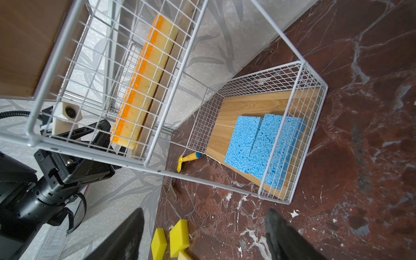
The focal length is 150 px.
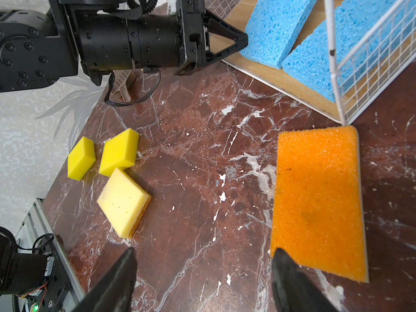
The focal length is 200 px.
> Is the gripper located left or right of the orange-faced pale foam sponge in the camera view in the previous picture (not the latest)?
right
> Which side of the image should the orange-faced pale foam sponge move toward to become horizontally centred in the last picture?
left
